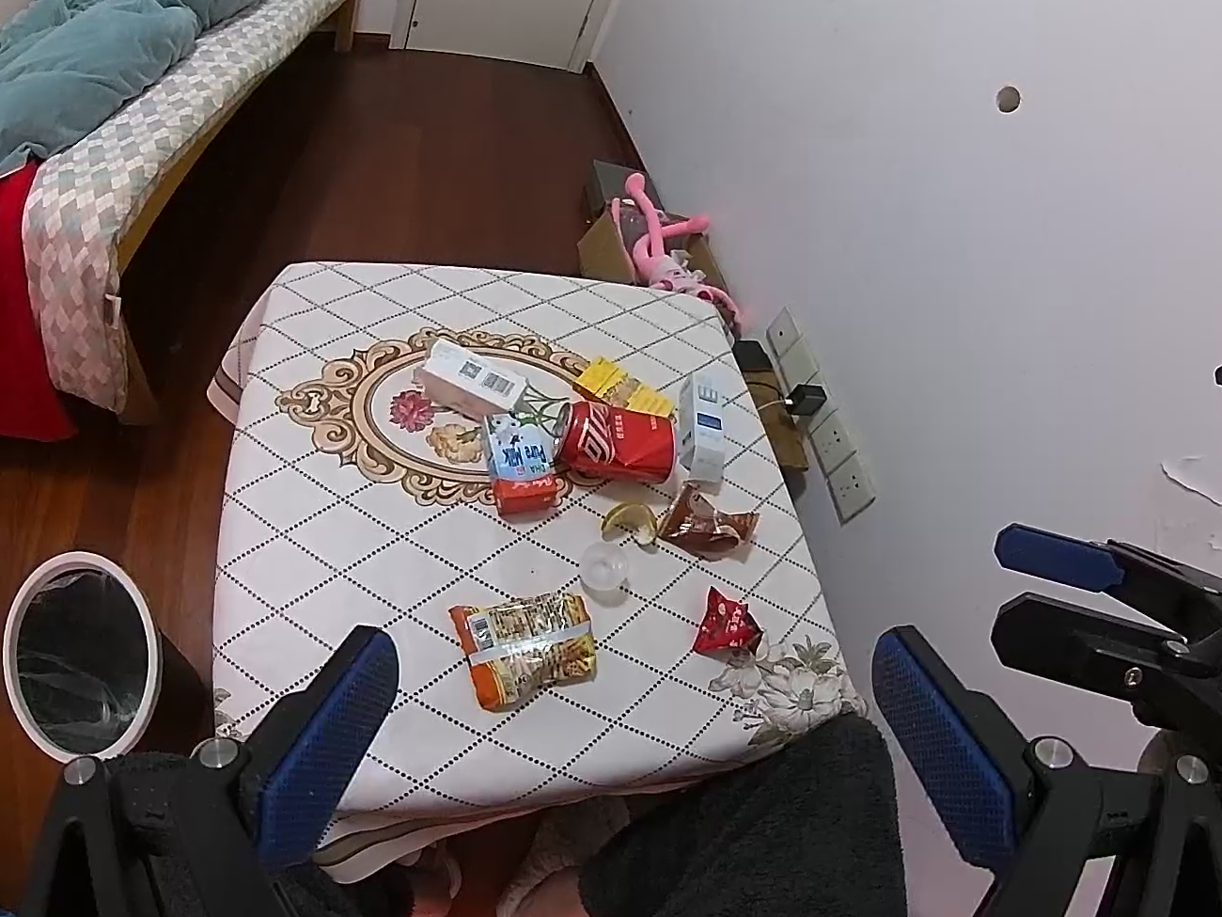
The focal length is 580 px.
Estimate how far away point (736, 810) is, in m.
0.43
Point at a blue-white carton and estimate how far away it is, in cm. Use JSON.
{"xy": [704, 426], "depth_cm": 57.9}
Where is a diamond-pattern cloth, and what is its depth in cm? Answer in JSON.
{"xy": [328, 520], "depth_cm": 42.1}
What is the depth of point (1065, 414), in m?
0.58
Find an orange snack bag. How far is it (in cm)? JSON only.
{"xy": [525, 649], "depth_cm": 39.9}
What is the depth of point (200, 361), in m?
0.87
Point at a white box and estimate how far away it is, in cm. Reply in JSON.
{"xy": [474, 381], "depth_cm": 50.6}
